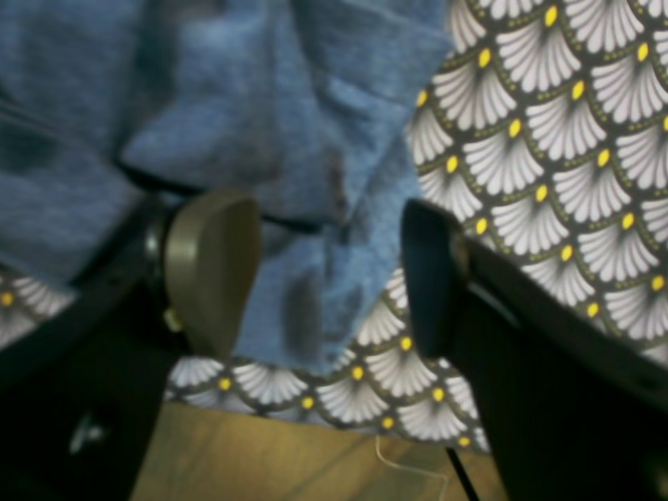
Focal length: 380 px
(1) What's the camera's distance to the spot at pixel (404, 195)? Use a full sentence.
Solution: The distance from the camera to the spot at pixel (404, 195) is 14.8 cm.
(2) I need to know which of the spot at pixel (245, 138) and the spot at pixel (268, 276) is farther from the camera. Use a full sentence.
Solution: Depth comparison of the spot at pixel (245, 138) and the spot at pixel (268, 276): the farther is the spot at pixel (268, 276).
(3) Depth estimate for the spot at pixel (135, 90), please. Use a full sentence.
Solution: In camera coordinates, the spot at pixel (135, 90) has a depth of 11.3 cm.
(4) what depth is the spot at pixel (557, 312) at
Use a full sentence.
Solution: The camera is separated from the spot at pixel (557, 312) by 6.8 cm.
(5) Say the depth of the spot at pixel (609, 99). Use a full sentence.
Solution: Relative to the camera, the spot at pixel (609, 99) sits at a depth of 15.2 cm.
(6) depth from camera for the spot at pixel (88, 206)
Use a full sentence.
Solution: The spot at pixel (88, 206) has a depth from the camera of 12.3 cm.
